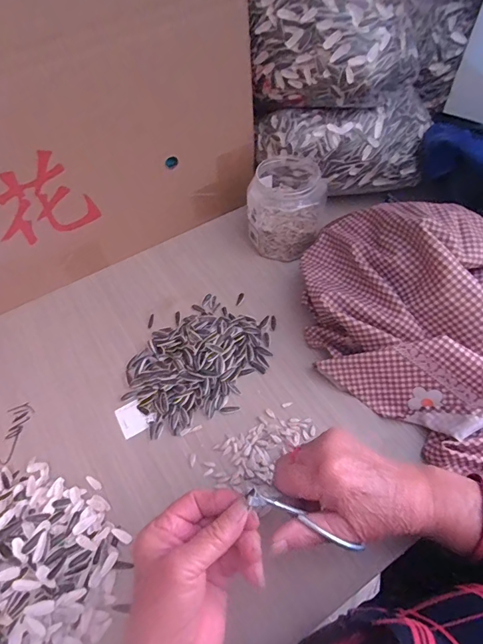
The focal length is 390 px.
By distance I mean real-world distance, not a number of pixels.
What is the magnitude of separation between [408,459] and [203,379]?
0.234 meters

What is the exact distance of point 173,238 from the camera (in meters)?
0.620

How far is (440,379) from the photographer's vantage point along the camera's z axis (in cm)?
40.3

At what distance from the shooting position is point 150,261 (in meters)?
0.598

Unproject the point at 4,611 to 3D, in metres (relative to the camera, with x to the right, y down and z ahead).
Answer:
(-0.197, 0.241, 0.327)

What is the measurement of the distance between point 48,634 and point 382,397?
14.89 inches

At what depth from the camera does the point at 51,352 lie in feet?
1.674

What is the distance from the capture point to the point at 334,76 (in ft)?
1.624

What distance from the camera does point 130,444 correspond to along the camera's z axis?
432 mm

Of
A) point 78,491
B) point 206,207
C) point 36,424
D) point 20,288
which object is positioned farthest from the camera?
point 206,207

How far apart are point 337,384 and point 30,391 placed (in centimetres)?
36.7

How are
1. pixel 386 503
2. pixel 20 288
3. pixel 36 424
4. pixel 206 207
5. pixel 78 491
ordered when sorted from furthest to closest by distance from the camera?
1. pixel 206 207
2. pixel 20 288
3. pixel 36 424
4. pixel 78 491
5. pixel 386 503

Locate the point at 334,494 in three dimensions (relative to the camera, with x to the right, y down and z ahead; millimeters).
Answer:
(68, 126, 285)

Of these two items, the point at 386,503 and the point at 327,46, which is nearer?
the point at 386,503

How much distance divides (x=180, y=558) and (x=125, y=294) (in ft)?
1.261

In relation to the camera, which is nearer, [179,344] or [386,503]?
[386,503]

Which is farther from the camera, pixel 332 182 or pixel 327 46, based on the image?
pixel 332 182

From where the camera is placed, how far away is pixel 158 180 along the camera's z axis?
556 mm

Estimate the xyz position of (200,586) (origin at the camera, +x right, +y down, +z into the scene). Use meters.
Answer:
(-0.026, 0.171, 0.254)

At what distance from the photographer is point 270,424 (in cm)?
43.2

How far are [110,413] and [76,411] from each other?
0.140 ft

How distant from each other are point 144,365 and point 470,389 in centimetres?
36.0

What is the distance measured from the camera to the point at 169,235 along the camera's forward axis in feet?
1.998
